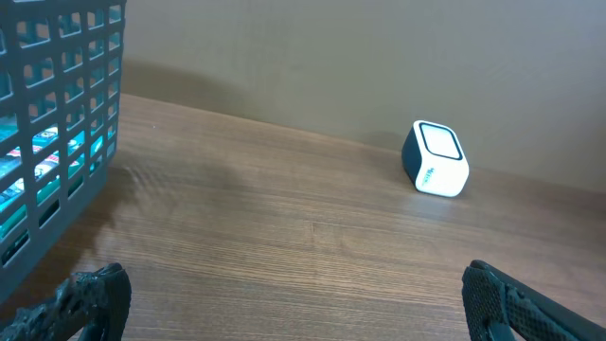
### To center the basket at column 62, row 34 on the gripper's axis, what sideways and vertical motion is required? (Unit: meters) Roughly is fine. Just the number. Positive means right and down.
-0.17, -0.06

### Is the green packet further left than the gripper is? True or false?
true

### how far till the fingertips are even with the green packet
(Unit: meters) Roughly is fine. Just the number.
0.11

